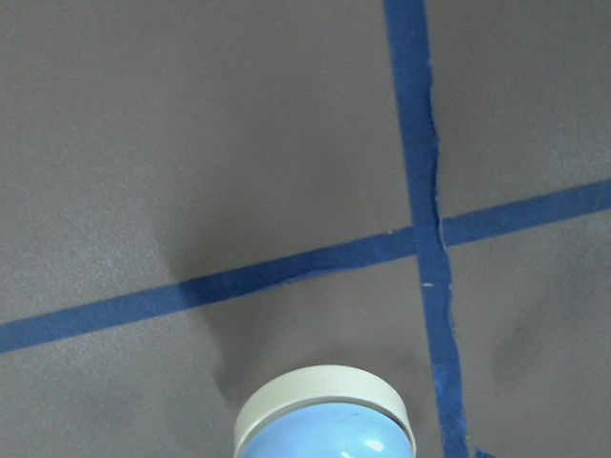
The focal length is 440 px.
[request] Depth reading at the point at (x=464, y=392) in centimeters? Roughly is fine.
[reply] 17
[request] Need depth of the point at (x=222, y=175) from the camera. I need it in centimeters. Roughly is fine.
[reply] 12
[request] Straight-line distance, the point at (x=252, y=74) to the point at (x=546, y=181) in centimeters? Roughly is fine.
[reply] 9
